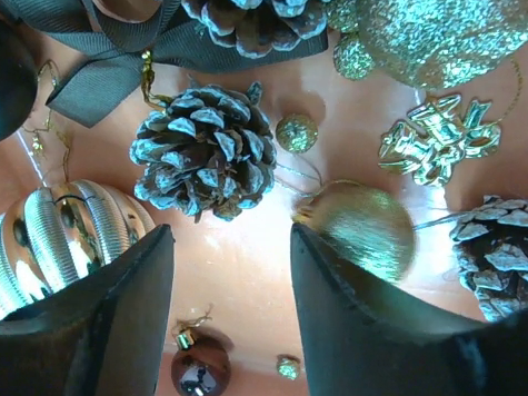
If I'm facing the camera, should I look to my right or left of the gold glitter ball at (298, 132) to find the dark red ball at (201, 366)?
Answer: right
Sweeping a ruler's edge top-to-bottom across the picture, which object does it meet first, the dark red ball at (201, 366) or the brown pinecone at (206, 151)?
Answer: the brown pinecone
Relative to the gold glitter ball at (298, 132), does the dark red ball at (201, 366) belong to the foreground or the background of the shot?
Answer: the background
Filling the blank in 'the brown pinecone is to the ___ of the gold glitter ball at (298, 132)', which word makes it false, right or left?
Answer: right
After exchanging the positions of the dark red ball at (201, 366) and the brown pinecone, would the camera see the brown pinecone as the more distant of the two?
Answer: yes
